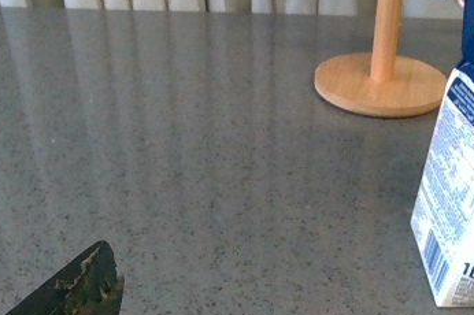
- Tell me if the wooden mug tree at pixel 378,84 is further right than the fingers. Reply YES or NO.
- YES
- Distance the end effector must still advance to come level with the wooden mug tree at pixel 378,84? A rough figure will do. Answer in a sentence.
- To be level with the wooden mug tree at pixel 378,84, the gripper must still advance 0.39 m.
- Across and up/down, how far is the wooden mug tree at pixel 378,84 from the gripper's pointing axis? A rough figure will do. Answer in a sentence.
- To line the gripper up with the wooden mug tree at pixel 378,84 in its own frame, it should move 0.08 m right and 0.14 m down.
